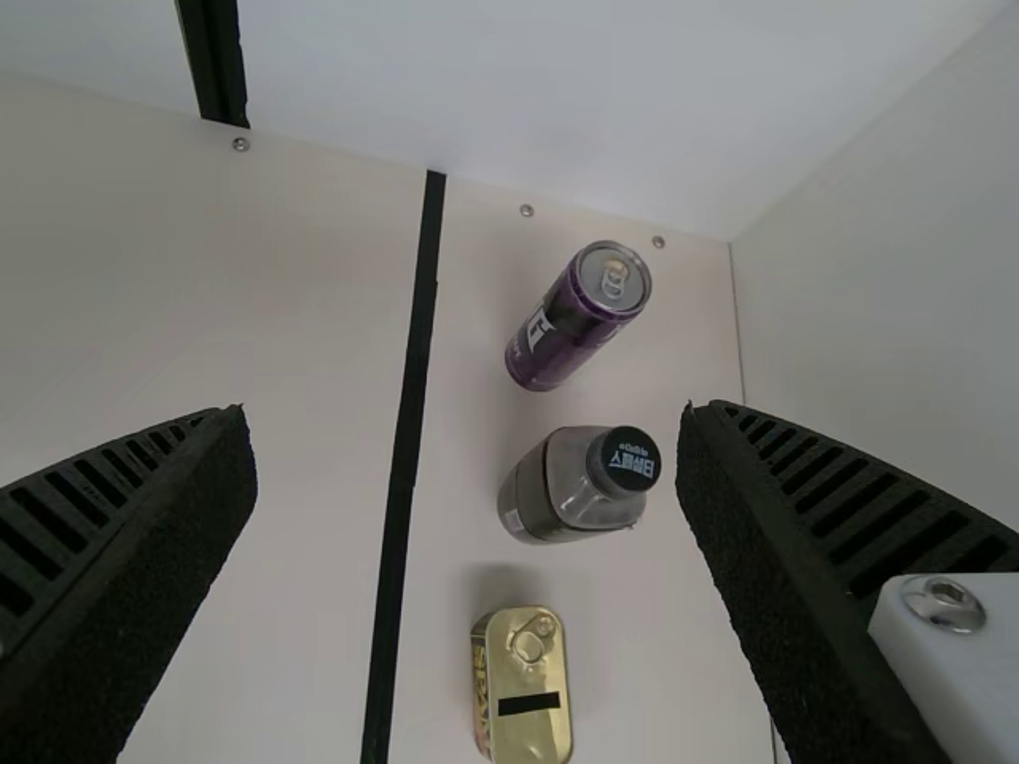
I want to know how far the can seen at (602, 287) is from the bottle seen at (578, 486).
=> 0.129 m
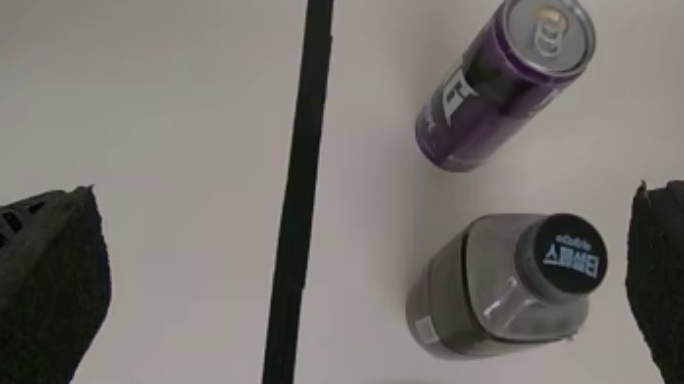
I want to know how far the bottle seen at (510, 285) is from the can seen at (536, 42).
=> 0.128 m
